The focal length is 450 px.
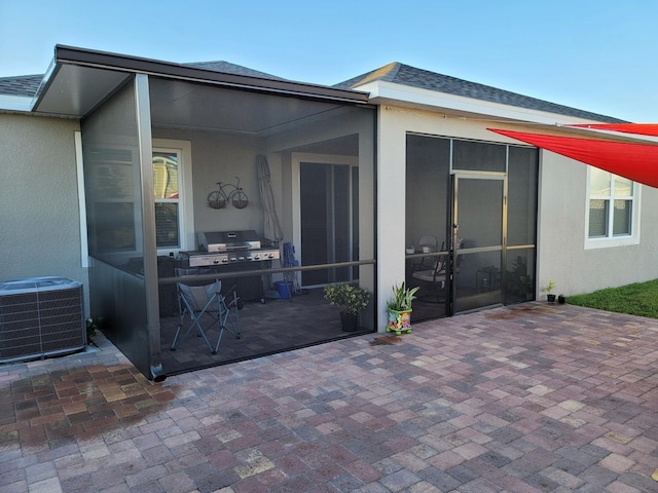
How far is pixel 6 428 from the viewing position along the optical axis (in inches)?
115

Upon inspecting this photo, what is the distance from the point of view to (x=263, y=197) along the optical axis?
7.25m

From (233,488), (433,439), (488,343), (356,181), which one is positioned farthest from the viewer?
(356,181)

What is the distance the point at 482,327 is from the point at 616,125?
253 cm

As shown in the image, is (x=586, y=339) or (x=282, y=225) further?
(x=282, y=225)

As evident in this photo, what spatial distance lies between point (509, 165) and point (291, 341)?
394 cm

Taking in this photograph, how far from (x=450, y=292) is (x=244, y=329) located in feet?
8.73

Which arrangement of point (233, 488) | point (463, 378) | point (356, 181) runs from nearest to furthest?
point (233, 488) < point (463, 378) < point (356, 181)

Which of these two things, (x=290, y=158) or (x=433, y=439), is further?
(x=290, y=158)

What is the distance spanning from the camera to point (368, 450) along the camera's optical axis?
8.70 feet

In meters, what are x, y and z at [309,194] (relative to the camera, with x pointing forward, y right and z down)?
(7.80, -0.33, -0.89)

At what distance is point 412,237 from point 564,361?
219 cm

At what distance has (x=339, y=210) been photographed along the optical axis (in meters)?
8.10

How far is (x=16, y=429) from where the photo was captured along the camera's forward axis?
9.57 ft

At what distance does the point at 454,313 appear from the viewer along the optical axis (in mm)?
5891

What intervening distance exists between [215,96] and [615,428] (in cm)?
432

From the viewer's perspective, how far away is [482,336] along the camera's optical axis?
16.4ft

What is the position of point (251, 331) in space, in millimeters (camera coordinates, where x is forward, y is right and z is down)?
(5242, -897, 981)

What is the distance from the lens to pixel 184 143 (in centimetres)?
652

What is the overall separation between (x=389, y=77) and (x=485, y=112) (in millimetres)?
1395

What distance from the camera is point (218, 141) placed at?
6875mm

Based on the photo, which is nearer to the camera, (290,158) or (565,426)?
(565,426)

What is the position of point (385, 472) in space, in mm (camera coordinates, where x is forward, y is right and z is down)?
(2424, 300, 1212)
